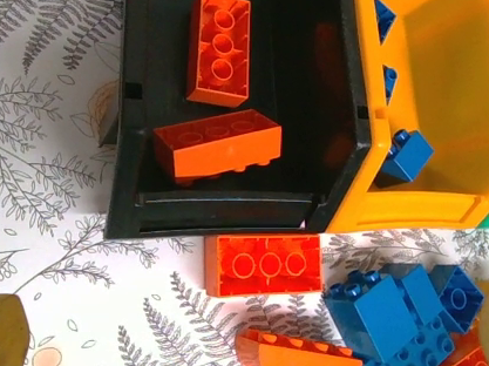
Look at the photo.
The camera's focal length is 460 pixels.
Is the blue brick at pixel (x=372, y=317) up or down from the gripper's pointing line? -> In the gripper frame, the vertical direction toward the blue brick at pixel (x=372, y=317) is down.
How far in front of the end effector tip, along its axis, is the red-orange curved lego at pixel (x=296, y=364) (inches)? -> About 4 inches, forward only.
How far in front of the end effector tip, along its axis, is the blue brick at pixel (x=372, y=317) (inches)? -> About 5 inches, forward only.
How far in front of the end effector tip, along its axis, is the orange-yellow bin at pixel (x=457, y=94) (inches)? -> About 9 inches, forward only.
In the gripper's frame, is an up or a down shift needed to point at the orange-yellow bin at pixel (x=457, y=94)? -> For pointing at the orange-yellow bin at pixel (x=457, y=94), the required vertical shift in the gripper's own frame is down.
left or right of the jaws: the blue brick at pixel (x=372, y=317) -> Right!
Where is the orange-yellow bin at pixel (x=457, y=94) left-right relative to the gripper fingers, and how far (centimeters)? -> Close to 14 centimeters to the right.
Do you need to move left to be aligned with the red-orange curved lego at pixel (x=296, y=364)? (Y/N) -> N
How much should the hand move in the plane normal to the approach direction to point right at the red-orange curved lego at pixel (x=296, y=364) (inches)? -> It's 1 inch to the right and 5 inches down.
